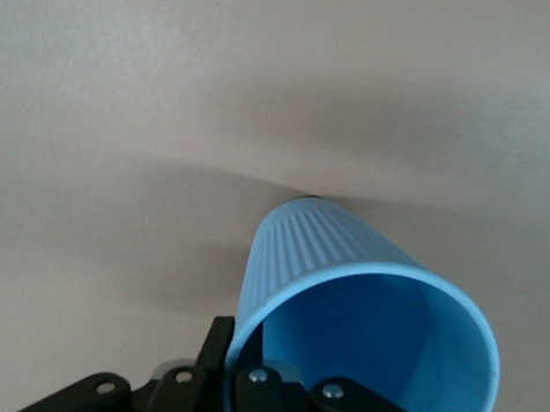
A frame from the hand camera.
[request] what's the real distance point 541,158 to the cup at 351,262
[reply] Roughly 156 mm
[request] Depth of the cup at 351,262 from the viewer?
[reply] Roughly 126 mm
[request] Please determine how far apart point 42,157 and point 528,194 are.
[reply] Roughly 249 mm
